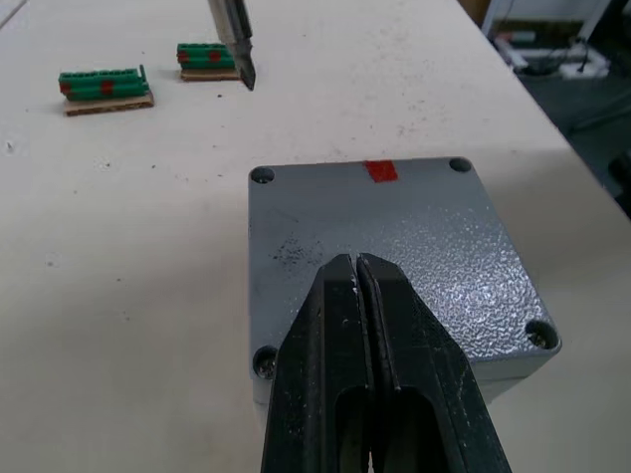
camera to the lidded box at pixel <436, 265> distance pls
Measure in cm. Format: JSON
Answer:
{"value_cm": 11.1}
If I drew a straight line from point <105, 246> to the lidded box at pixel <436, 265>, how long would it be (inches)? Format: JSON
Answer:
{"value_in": 5.8}
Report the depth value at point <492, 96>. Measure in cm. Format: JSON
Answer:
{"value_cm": 28.5}
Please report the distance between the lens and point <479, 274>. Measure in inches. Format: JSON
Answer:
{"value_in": 4.3}
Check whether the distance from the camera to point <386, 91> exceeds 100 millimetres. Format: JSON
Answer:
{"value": true}
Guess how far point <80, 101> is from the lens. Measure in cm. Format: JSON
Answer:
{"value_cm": 23.9}
